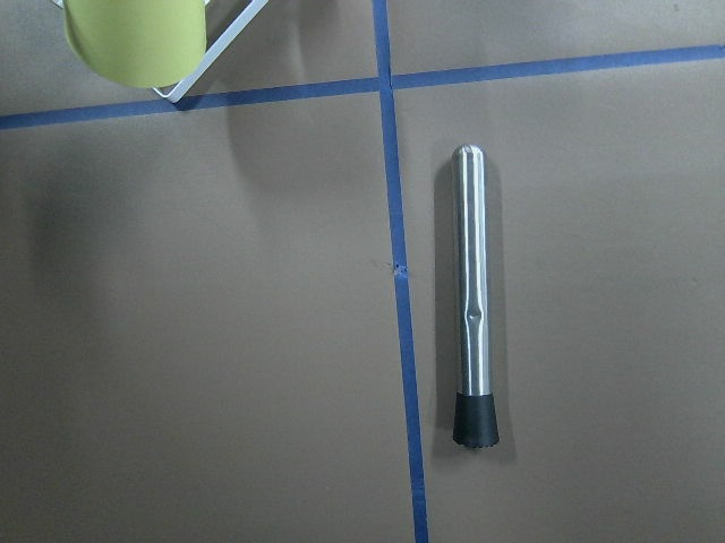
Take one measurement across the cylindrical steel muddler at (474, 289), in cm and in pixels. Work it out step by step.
Actual size ≈ 20.5 cm
Edge pixels: (474, 146), (475, 447)
Size in the image = √((475 - 474)² + (447 - 146)²) = 301 px
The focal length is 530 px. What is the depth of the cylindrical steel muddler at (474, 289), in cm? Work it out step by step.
Depth = focal length × actual size / size in the image = 530 × 20.5 / 301 = 36.1 cm
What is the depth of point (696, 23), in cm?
36.3
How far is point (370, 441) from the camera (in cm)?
38.8
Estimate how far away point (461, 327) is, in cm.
36.5
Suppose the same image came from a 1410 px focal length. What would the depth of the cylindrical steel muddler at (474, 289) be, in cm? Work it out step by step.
Depth = focal length × actual size / size in the image = 1410 × 20.5 / 301 = 96.0 cm
